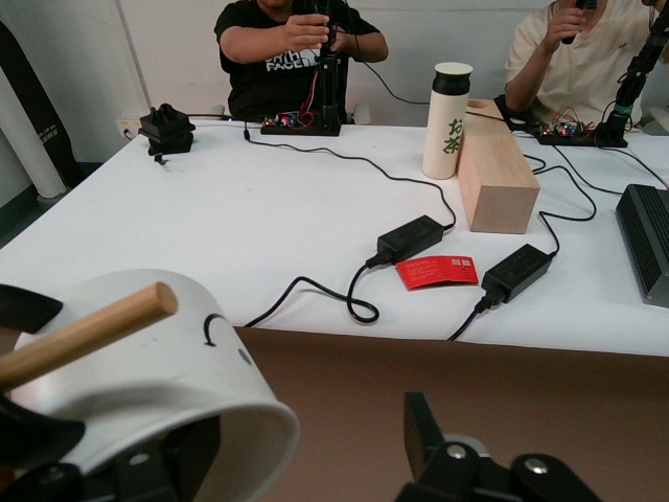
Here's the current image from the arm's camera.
Now determine: point [631, 352] or point [480, 144], which is farther from the camera?
point [480, 144]

Camera-to-point [62, 86] range, in mm? Leave out the unit.
1931

Which one is deeper in the image, point [597, 73] or point [555, 162]?
point [597, 73]

Straight-line distance, point [62, 86] to point [593, 32], in mm? Leave out the unit.
2242

How far away does point [141, 152] sit from the point where this was shot, in mm? Leave out the unit.
935

Could you estimate how far point [593, 32] is from the camera, in mm? Leave out the unit.
1286

